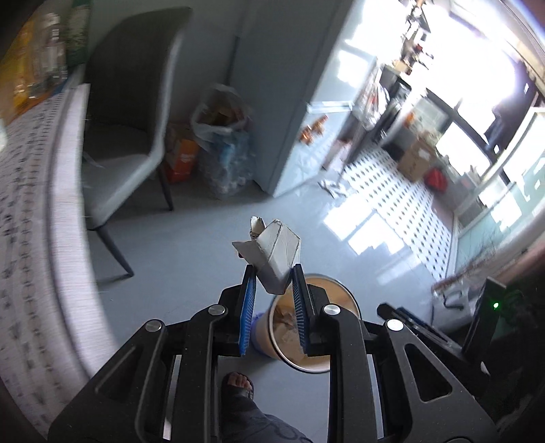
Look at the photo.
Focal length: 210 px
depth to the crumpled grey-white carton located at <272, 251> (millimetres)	114
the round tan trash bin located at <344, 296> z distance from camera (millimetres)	490
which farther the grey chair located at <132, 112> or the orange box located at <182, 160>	orange box
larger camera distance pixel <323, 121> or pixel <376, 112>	pixel <376, 112>
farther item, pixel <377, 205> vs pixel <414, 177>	pixel <414, 177>
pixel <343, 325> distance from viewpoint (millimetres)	65
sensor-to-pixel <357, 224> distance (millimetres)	1281
